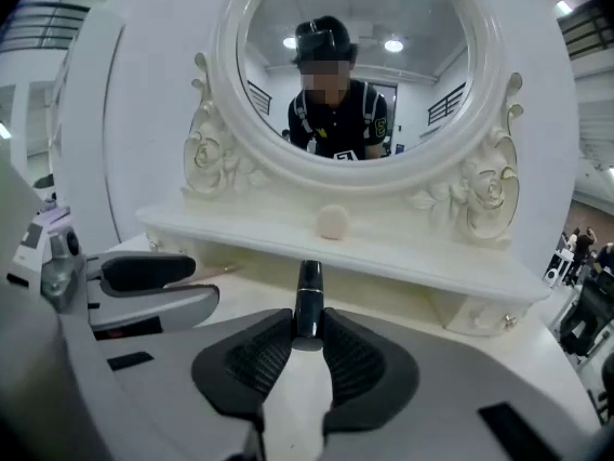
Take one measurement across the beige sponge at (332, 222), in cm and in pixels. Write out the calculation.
True size ≈ 3.7 cm
Opposite edges: (317, 222), (348, 222)
Size in the image = 348 − 317 = 31 px
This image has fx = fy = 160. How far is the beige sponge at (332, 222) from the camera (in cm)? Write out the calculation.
Depth = focal length × true size / size in the image = 160 × 3.7 / 31 = 19.1 cm
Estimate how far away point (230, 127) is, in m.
0.241
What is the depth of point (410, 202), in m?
0.228
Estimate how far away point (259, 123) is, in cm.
23.9
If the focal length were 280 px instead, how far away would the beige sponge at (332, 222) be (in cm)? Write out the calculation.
Depth = focal length × true size / size in the image = 280 × 3.7 / 31 = 33.4 cm
